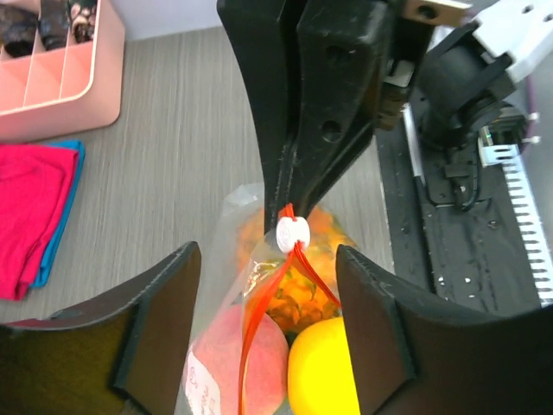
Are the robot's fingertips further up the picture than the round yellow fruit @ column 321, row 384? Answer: Yes.
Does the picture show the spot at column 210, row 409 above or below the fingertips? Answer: In the picture, the spot at column 210, row 409 is below the fingertips.
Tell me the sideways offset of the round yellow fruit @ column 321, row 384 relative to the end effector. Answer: 3.0 centimetres to the right, approximately.
